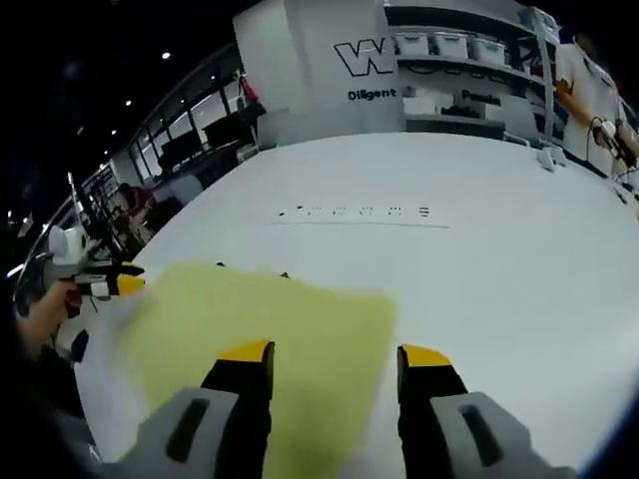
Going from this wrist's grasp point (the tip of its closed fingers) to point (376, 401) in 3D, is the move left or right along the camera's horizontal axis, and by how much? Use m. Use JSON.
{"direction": "right", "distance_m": 0.022}

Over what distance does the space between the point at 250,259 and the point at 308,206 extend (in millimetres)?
141

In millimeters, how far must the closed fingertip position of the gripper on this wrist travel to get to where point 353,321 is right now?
48

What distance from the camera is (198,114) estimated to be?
9.069 ft

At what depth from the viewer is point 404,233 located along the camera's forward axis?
25.3 centimetres

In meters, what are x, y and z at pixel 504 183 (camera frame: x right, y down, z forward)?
(0.350, -0.136, 0.302)

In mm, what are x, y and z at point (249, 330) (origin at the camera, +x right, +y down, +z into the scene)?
(-80, 79, 185)

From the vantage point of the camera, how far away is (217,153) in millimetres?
1777

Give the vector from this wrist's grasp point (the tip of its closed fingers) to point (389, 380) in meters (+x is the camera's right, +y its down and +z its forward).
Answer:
(0.032, 0.042, 0.004)

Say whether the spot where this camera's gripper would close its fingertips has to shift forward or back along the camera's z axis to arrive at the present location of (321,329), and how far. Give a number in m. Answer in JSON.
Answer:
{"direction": "forward", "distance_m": 0.046}

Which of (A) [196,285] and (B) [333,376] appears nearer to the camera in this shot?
(B) [333,376]

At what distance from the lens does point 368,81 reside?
1.723 metres

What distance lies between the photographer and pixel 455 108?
4.216ft

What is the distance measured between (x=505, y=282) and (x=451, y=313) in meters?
0.077

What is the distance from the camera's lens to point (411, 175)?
377 millimetres

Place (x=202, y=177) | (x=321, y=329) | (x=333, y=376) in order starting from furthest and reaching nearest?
1. (x=202, y=177)
2. (x=321, y=329)
3. (x=333, y=376)

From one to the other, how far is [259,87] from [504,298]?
2698mm

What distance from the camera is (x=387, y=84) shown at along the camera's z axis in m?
1.692

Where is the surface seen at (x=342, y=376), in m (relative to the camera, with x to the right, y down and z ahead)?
(0.009, 0.096, 0.139)

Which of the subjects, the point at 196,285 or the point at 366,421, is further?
the point at 196,285

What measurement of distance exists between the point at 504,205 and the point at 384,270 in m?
0.249

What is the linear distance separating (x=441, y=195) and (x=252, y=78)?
258.7cm

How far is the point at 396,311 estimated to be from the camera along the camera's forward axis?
0.576 ft

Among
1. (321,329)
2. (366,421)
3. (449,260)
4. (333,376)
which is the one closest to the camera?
(366,421)

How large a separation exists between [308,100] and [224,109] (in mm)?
1946

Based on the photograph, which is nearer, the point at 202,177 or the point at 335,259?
the point at 335,259

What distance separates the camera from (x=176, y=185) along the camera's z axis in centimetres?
170.6
